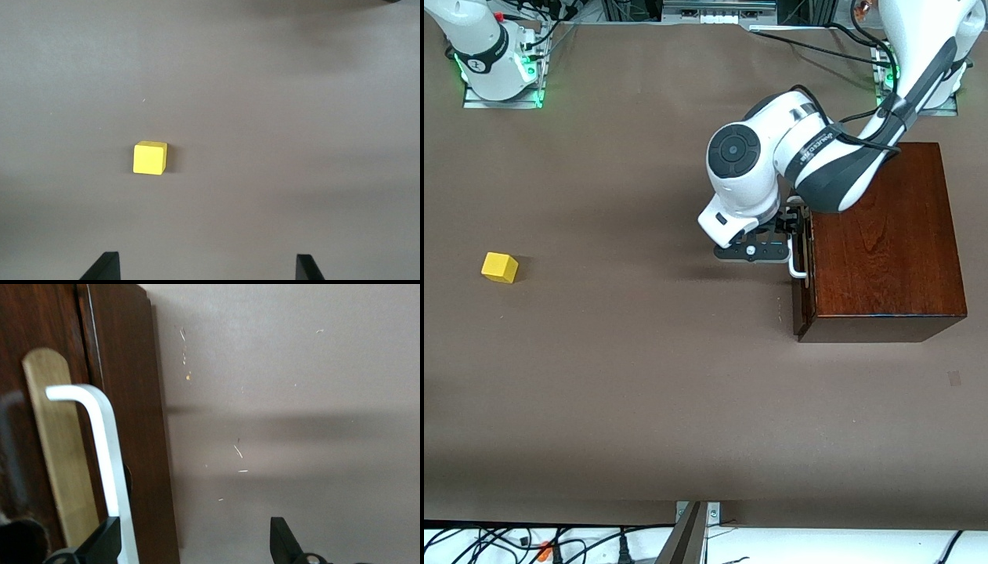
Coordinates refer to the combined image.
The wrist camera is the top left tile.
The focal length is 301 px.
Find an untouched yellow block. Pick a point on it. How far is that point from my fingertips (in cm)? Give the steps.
Where the fingertips would meet: pixel (210, 262), depth: about 16.4 cm
Untouched yellow block: pixel (150, 159), depth: about 52.1 cm
Ahead = object depth - fingertip depth = 52.1 - 16.4 = 35.7 cm
Right of the fingertips: about -12.8 cm
Down from the fingertips: about -4.8 cm
Distance = sqrt(ahead^2 + right^2 + down^2) = sqrt(35.7^2 + (-12.8)^2 + (-4.8)^2) = 38.2 cm
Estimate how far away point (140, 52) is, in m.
0.529
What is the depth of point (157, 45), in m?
0.527
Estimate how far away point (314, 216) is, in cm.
60.1
